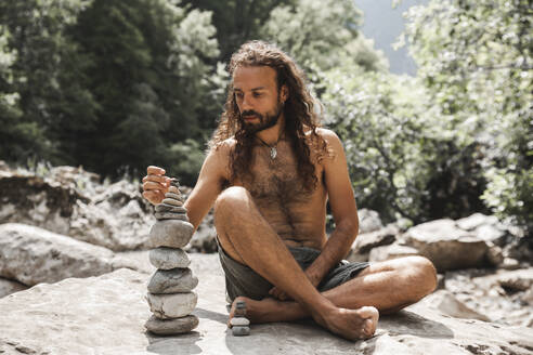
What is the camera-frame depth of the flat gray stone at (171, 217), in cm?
242.4
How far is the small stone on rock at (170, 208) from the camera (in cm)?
243.6
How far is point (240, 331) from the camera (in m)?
2.320
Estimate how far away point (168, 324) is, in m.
2.363
